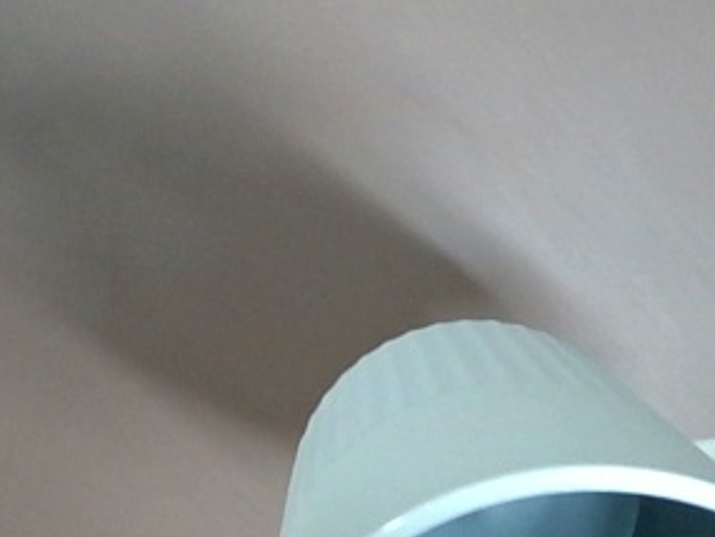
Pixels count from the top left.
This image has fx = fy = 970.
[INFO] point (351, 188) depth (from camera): 0.29m
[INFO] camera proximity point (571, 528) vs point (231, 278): point (571, 528)
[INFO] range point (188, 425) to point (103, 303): 0.05m
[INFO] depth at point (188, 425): 0.30m
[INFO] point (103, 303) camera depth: 0.29m
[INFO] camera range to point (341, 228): 0.29m
